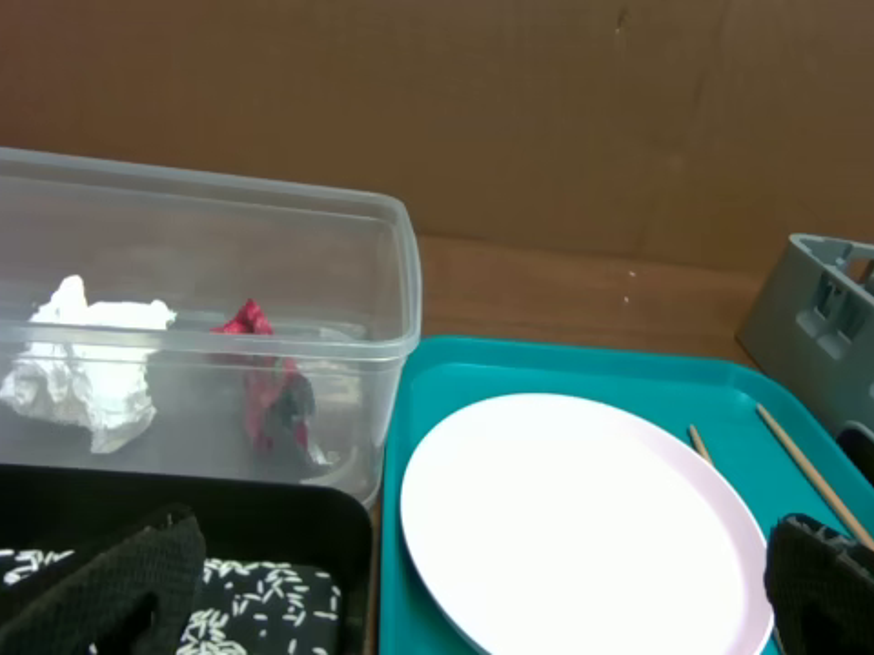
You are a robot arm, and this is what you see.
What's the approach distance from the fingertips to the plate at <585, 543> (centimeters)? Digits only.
14.9
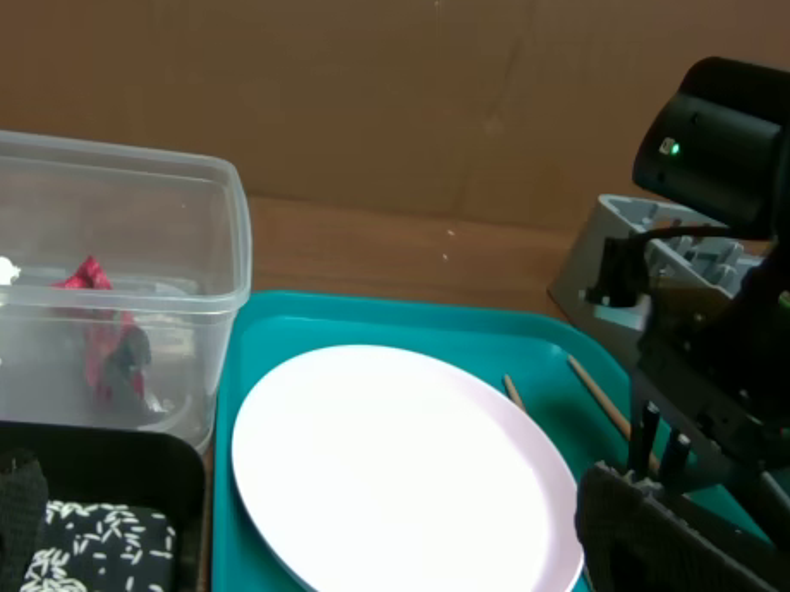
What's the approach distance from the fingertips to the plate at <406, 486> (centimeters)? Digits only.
14.9
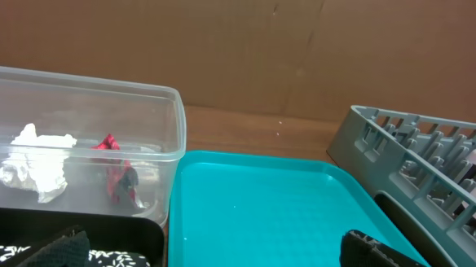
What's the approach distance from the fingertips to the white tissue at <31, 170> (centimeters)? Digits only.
13.3
